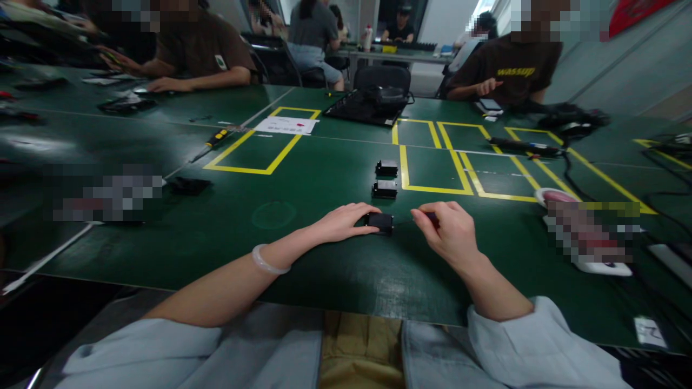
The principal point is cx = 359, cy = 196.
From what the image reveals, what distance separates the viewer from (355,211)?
1.053 feet

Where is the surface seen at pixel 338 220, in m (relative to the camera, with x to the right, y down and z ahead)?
(-0.036, 0.056, 0.299)

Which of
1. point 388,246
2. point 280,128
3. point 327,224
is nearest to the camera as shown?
point 327,224

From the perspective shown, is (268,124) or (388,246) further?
(268,124)

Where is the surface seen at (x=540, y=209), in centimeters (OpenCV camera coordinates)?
(45.8, 4.4, 43.4)

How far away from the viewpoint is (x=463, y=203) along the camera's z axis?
43.2 cm

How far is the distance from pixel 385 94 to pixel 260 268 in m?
0.96

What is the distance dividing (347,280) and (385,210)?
0.20 m

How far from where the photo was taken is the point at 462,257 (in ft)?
0.71

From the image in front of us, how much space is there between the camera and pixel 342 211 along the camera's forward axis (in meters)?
0.32

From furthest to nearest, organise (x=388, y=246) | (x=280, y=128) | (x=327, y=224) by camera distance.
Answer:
(x=280, y=128)
(x=388, y=246)
(x=327, y=224)

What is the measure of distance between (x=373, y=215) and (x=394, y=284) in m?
0.15

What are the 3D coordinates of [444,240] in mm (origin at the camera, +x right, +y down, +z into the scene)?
(106, 73, 214)

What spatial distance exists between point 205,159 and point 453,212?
26.01 inches

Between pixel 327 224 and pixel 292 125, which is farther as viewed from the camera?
pixel 292 125

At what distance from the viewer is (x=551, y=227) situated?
1.182 feet

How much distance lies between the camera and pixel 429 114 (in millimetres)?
995

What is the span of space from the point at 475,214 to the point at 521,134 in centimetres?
83.1

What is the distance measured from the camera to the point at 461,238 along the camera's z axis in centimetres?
20.3

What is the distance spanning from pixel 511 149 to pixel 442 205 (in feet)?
2.34

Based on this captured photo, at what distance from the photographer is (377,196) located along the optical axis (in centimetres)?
42.4

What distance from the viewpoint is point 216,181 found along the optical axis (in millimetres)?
443
